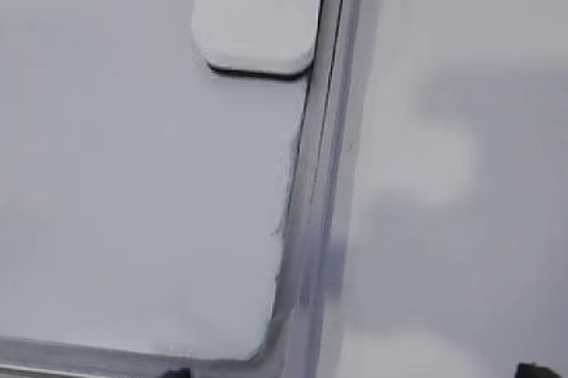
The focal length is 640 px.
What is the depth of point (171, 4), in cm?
35.5
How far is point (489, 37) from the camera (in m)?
0.362
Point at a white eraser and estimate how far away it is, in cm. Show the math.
Position in the image: (257, 30)
Opposite edges: (192, 30), (317, 30)
Size in the image = 317 - 192 = 125 px
Actual size ~ 6.2 cm
Distance = focal length * actual size / size in the image = 640 * 6.2 / 125 = 31.7 cm
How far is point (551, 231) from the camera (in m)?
0.319
